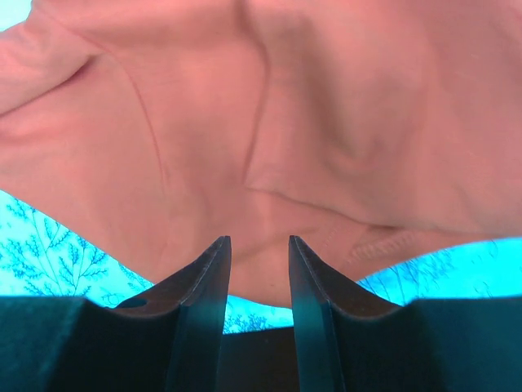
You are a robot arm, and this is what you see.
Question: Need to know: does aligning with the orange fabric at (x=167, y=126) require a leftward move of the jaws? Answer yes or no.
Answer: yes

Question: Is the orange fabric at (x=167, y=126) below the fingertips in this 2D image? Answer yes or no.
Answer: no

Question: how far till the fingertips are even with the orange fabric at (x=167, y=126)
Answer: 7.6 centimetres

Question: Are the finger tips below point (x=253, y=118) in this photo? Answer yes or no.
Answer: yes

